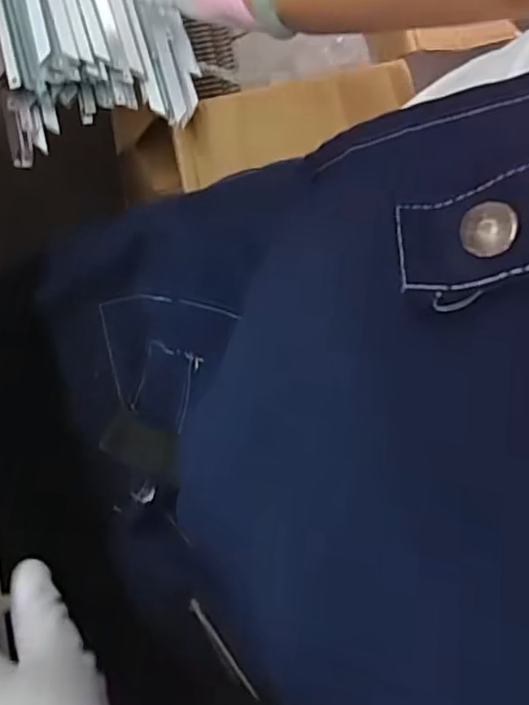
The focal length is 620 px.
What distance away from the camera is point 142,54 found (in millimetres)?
513

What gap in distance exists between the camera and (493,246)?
6.27 inches

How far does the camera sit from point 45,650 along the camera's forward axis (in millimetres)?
269

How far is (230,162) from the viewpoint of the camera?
581mm

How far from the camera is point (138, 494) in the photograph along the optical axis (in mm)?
347

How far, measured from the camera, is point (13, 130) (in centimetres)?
49.8

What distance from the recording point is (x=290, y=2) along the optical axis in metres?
0.40

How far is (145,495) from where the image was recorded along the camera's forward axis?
344mm
